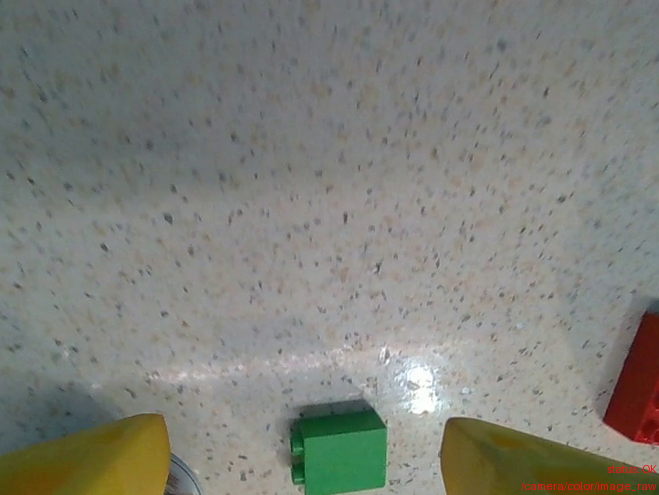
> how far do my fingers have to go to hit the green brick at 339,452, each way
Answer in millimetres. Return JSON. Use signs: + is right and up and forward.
{"right_mm": 16, "up_mm": -89, "forward_mm": 75}
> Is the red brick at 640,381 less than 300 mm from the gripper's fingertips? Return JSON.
{"answer": true}
